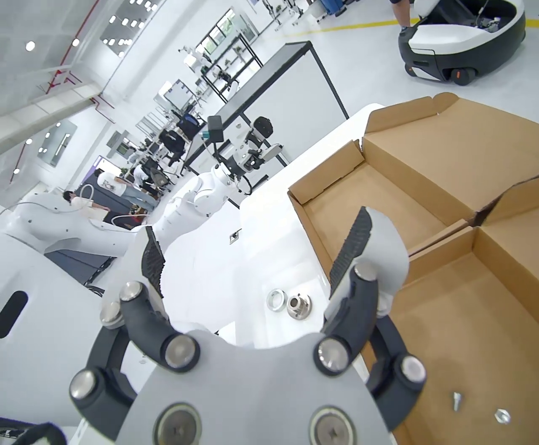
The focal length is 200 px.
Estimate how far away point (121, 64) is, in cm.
487.3
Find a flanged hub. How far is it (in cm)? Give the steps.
Position in the image: (299, 306)
Edges: (286, 306), (311, 306)
Apparent size = 311 - 286 = 25 px
Actual size: about 5.1 cm
Distance from the camera = focal length * actual size / apparent size = 200 * 5.1 / 25 = 40.8 cm
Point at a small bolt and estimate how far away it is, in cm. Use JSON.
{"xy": [456, 400], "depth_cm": 20.3}
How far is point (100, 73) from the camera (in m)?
5.033
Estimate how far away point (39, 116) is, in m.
4.009
